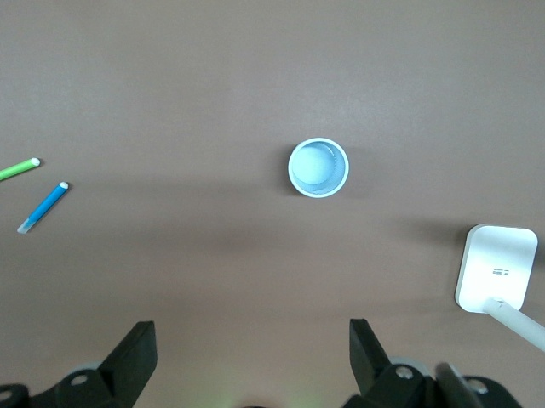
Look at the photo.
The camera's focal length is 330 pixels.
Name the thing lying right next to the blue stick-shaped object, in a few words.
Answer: a green stick-shaped object
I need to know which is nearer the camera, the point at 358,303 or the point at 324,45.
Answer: point at 324,45
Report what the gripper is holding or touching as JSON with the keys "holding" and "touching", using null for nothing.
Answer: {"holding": null, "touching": null}
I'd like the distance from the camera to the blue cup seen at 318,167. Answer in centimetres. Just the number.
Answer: 58.5
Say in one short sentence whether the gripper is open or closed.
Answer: The gripper is open.
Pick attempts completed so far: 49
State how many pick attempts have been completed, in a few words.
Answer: 49 pick attempts
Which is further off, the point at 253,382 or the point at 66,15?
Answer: point at 253,382
